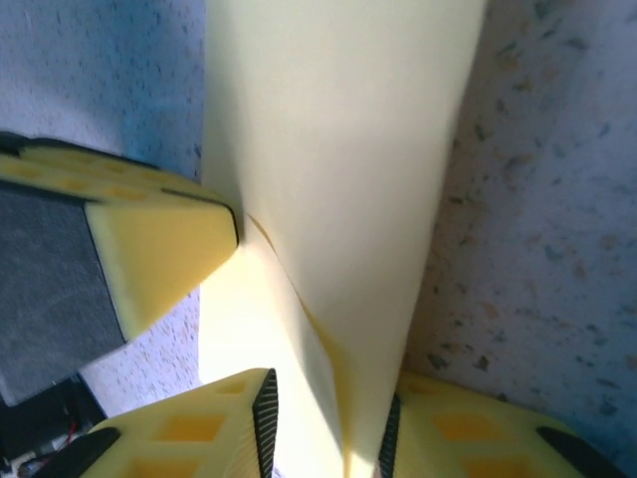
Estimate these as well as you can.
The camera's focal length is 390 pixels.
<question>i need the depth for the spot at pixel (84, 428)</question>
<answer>37.9 cm</answer>
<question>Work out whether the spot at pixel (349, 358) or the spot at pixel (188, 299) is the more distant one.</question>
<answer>the spot at pixel (188, 299)</answer>
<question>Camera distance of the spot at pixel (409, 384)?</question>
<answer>7.9 cm</answer>
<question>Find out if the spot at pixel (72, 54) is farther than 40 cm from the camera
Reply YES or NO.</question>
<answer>NO</answer>
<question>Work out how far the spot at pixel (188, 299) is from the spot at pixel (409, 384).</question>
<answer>11.0 cm</answer>
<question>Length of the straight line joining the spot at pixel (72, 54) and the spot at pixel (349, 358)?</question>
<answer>20.3 cm</answer>
